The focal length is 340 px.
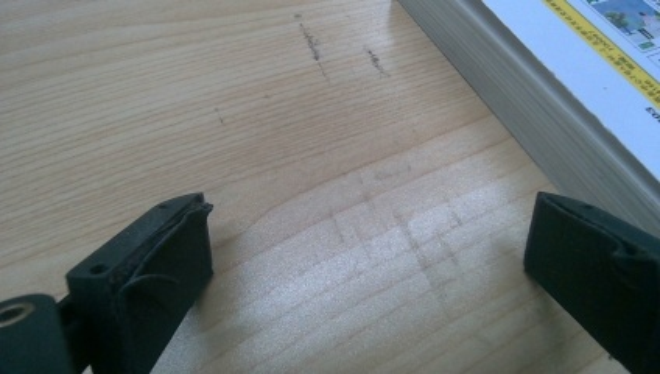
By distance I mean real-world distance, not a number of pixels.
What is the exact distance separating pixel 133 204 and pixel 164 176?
1.3 centimetres

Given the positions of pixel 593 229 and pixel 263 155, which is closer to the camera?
pixel 593 229

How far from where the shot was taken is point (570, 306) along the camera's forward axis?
0.244 feet

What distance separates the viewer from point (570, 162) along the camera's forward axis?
99 millimetres

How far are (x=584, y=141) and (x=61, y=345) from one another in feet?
0.403

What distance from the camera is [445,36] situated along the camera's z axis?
129 mm

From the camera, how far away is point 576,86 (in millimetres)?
95

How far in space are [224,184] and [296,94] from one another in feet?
0.143

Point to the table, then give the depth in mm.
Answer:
(234,117), 122 mm

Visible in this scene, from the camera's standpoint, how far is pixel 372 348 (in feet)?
0.289

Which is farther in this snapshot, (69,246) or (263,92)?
(263,92)

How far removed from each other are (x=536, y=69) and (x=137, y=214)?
0.130m

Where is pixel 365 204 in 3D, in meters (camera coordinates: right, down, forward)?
(0.011, 0.006, 0.106)

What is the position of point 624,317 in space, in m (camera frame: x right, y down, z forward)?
(0.055, 0.024, 0.062)

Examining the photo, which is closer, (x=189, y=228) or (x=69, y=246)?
(x=189, y=228)

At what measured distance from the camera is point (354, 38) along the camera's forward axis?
5.49 inches

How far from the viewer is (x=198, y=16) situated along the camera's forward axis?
147 millimetres

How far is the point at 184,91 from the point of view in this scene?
0.128 m
